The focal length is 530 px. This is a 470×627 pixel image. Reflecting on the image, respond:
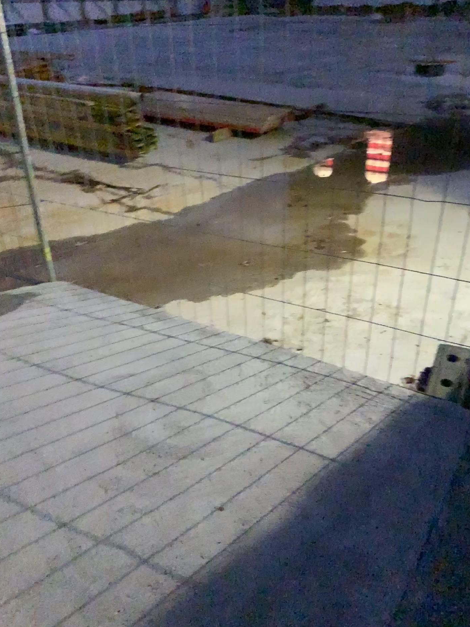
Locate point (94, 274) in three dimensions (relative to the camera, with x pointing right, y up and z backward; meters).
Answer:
(-1.01, 0.28, -3.81)

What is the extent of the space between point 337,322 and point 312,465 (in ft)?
4.69

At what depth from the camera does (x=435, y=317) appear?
320 cm

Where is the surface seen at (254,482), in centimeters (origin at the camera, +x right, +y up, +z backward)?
(7, -58, -184)

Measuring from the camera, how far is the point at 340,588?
149cm

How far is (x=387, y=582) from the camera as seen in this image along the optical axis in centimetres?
149

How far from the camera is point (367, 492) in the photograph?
5.80 ft

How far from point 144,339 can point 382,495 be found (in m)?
1.39

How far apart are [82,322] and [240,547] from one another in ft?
5.42

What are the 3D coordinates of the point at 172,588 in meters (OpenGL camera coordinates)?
(-0.18, -0.78, -1.52)

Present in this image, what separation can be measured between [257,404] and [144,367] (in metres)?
0.60

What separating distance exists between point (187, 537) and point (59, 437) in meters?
0.73

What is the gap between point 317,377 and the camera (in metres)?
2.32

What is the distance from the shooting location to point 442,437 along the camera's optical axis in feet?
6.46

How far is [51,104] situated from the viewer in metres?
2.79

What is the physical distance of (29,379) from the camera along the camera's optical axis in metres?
2.46

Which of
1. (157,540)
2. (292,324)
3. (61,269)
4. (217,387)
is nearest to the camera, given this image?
(157,540)

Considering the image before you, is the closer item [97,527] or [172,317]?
[97,527]

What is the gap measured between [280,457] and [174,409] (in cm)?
51

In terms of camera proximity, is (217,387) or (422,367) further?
(422,367)

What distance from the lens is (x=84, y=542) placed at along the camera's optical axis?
1679 mm

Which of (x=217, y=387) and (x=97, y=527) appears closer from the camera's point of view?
(x=97, y=527)

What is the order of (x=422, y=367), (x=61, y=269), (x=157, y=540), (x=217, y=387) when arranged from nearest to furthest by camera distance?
(x=157, y=540), (x=217, y=387), (x=422, y=367), (x=61, y=269)
